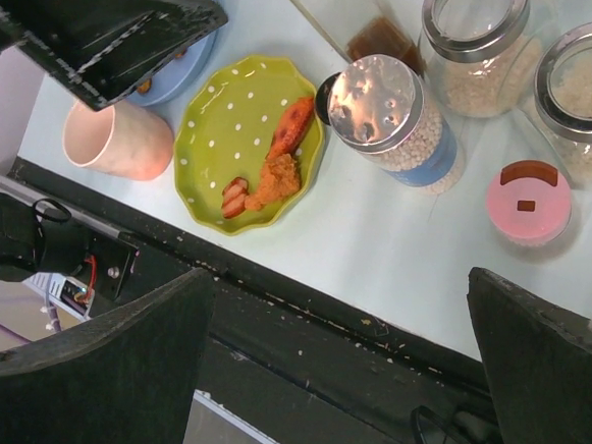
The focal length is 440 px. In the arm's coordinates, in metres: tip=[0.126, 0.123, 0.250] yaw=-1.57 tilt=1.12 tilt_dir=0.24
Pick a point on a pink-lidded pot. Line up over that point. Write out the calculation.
Pink-lidded pot: at (528, 200)
Going straight down, the gripper lands at: (474, 294)
Offset right in the image ≈ 0.053 m
Offset up in the image ≈ 0.051 m
Image right, in the arm's axes = (cos(yaw), sin(yaw)) = (cos(-1.57), sin(-1.57)) = (0.001, -1.000)
Image up, in the arm's axes = (-sin(yaw), cos(yaw)) = (1.000, 0.001)
Move = offset right * image right + offset up * image up = 0.053 * (0.001, -1.000) + 0.051 * (1.000, 0.001) = (0.051, -0.053) m
New position = tip + move = (0.126, 0.123) + (0.051, -0.053) = (0.177, 0.070) m
Distance to move = sqrt(0.051^2 + (-0.053)^2) = 0.074 m
Lined up to begin with (within 0.02 m)? 0.074 >= 0.02, so no
